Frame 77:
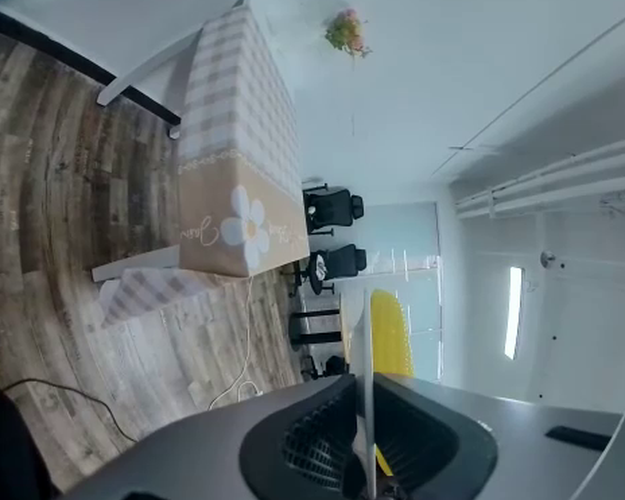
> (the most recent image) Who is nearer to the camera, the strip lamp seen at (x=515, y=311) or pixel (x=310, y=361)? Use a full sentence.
Between the strip lamp seen at (x=515, y=311) and pixel (x=310, y=361), the one closer to the camera is the strip lamp seen at (x=515, y=311).
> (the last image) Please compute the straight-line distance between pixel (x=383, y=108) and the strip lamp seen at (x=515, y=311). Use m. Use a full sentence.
Pixel (x=383, y=108) and the strip lamp seen at (x=515, y=311) are 2.52 m apart.
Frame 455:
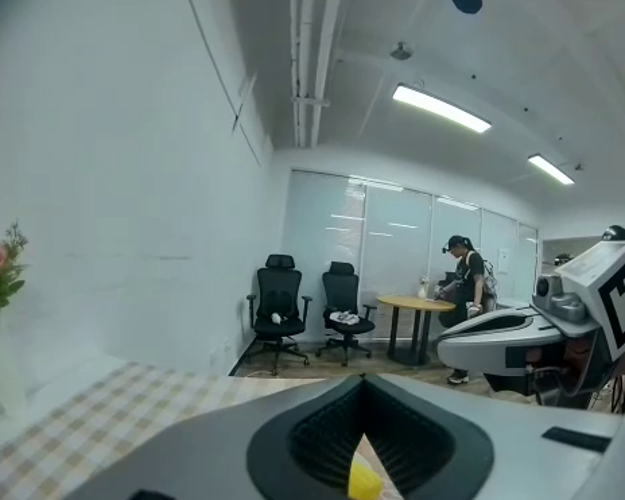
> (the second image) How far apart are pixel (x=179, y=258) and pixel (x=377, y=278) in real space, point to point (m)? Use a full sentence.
Measured in 3D, the distance from pixel (x=179, y=258) to pixel (x=377, y=278) is 2.32 m.
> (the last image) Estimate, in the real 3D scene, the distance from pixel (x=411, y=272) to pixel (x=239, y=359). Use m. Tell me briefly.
Between pixel (x=411, y=272) and pixel (x=239, y=359), the distance is 2.44 m.
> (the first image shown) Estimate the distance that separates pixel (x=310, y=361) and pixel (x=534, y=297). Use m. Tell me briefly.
The distance from pixel (x=310, y=361) to pixel (x=534, y=297) is 3.52 m.
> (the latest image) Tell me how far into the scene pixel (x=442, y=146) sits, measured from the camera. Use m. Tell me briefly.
The range from the camera to pixel (x=442, y=146) is 2.79 m.
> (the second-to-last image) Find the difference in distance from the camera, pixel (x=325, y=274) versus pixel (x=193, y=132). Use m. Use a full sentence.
The camera's distance to pixel (x=325, y=274) is greater than its distance to pixel (x=193, y=132) by 2.39 m.
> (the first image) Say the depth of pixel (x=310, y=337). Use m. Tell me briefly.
Pixel (x=310, y=337) lies at roughly 2.75 m from the camera.
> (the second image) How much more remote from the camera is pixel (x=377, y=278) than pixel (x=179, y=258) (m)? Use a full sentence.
The depth offset of pixel (x=377, y=278) relative to pixel (x=179, y=258) is 1.64 m.
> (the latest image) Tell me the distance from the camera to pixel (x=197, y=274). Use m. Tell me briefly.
Pixel (x=197, y=274) appears at a camera distance of 1.22 m.
